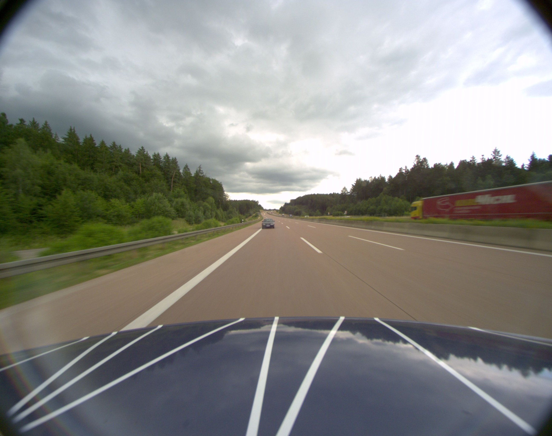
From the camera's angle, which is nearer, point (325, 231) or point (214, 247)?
point (214, 247)

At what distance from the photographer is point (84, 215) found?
33.2 metres

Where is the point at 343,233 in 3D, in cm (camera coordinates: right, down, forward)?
(601, 117, 1758)

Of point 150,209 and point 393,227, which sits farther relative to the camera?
point 150,209

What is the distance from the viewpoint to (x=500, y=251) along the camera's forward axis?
7886mm

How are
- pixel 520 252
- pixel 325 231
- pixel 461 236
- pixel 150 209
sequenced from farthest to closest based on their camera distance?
pixel 150 209
pixel 325 231
pixel 461 236
pixel 520 252

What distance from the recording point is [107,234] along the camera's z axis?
9843 millimetres

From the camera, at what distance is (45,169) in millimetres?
35638

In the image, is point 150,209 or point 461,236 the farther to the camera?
point 150,209

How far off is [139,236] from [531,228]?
20.5m

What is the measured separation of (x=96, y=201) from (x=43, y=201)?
27.9 ft

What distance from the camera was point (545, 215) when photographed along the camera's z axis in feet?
50.7

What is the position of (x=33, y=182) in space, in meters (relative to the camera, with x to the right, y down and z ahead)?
(-39.70, -6.13, 31.60)

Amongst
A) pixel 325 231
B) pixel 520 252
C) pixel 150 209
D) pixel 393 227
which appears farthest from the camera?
pixel 150 209

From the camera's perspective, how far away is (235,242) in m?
13.2

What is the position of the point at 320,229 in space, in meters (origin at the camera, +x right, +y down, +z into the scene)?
(5.08, 1.08, 22.86)

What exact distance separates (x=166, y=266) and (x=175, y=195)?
7899 cm

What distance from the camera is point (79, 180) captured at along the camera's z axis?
4086cm

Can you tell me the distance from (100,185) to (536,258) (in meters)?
65.6

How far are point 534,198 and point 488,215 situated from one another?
3795 millimetres

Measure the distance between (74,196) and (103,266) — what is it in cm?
3892

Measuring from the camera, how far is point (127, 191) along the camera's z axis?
171 feet

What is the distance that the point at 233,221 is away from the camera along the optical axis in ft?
127
